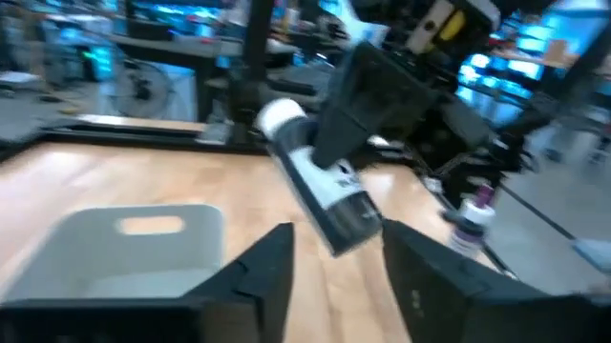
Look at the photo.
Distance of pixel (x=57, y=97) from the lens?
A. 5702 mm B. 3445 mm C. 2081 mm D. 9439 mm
B
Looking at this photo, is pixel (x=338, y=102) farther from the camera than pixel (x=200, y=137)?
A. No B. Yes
A
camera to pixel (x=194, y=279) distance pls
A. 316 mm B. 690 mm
A
